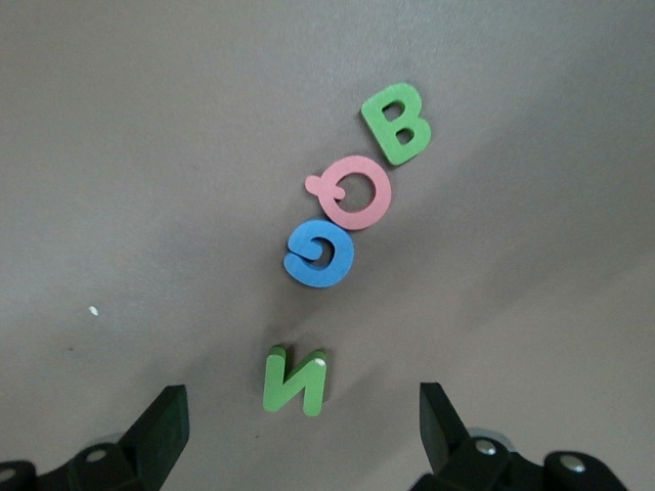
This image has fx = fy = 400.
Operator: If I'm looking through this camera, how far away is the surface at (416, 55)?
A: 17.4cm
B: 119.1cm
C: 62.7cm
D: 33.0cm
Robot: A
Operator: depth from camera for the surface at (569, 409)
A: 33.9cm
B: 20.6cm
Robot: B
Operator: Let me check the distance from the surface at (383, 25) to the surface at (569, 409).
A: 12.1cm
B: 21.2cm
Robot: B
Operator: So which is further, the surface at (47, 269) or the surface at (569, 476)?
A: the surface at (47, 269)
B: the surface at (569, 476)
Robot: A
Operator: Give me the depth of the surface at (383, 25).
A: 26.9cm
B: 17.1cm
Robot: B
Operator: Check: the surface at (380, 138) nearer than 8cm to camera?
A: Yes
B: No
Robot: B
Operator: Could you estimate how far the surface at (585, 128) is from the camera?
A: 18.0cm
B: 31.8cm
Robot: A
